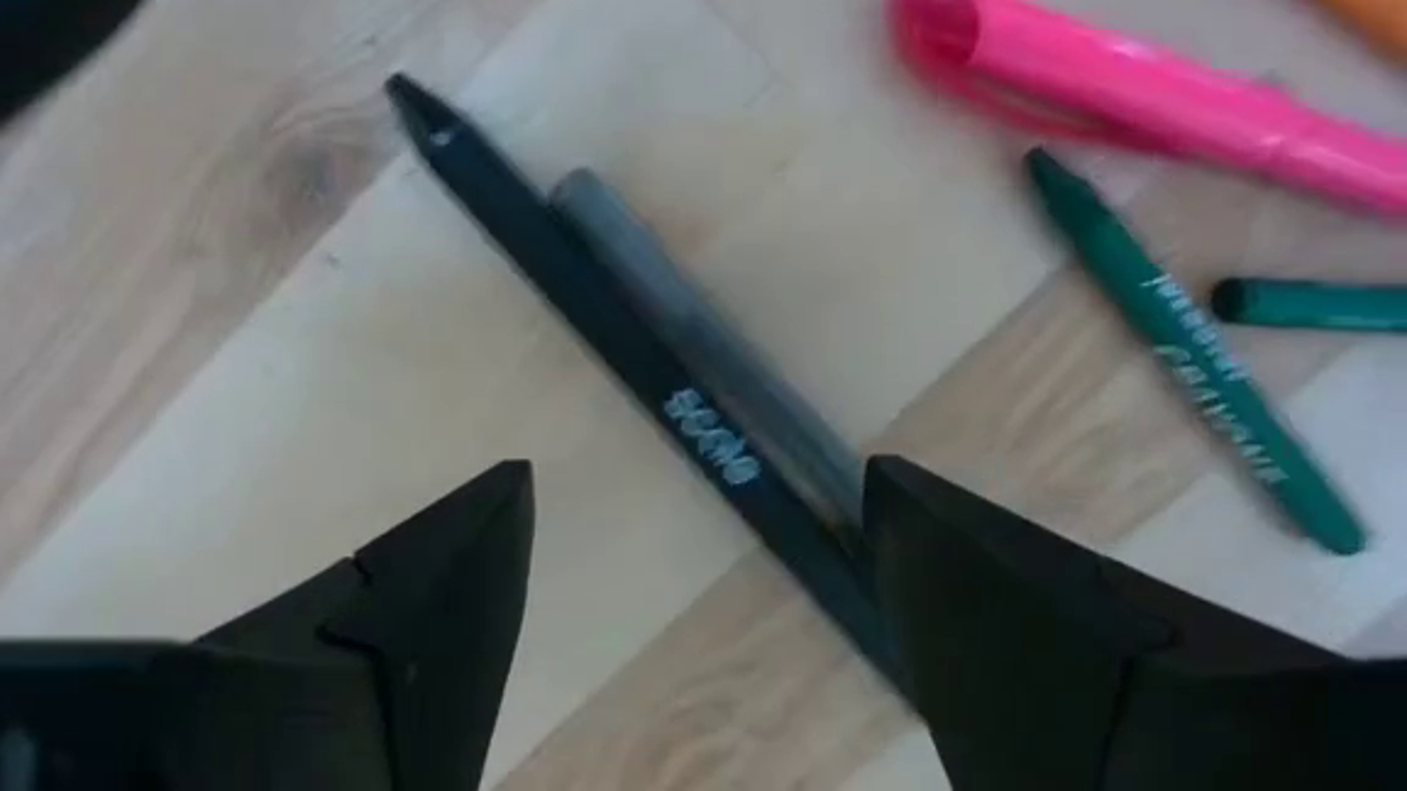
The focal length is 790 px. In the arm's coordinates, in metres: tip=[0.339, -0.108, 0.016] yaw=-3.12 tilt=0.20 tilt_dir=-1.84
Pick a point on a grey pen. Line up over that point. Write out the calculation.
Grey pen: pixel (790, 433)
Where the gripper would land: (688, 460)
Gap right in the picture ~ 0.017 m
Gap up in the picture ~ 0.003 m
Picture right, in the arm's axes = (cos(yaw), sin(yaw)) = (cos(-3.12), sin(-3.12)) = (-1.000, -0.022)
Picture up, in the arm's axes = (-sin(yaw), cos(yaw)) = (0.022, -1.000)
Move = gap right * picture right + gap up * picture up = 0.017 * (-1.000, -0.022) + 0.003 * (0.022, -1.000) = (-0.017, -0.003) m
Target = tip + move = (0.339, -0.108) + (-0.017, -0.003) = (0.322, -0.111) m
Length of the move = sqrt((-0.017)**2 + (-0.003)**2) = 0.017 m
Lined up before moving (within 0.02 m)? 0.017 < 0.02, so yes
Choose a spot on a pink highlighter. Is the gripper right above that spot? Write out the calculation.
Pink highlighter: pixel (1166, 106)
Where the gripper would land: (688, 460)
Gap right in the picture ~ 0.069 m
Gap up in the picture ~ 0.054 m
Picture right, in the arm's axes = (cos(yaw), sin(yaw)) = (cos(-3.12), sin(-3.12)) = (-1.000, -0.022)
Picture up, in the arm's axes = (-sin(yaw), cos(yaw)) = (0.022, -1.000)
Move = gap right * picture right + gap up * picture up = 0.069 * (-1.000, -0.022) + 0.054 * (0.022, -1.000) = (-0.068, -0.056) m
Target = tip + move = (0.339, -0.108) + (-0.068, -0.056) = (0.271, -0.164) m
Length of the move = sqrt((-0.068)**2 + (-0.056)**2) = 0.088 m
Lined up (within 0.02 m)? 0.088 >= 0.02, so no
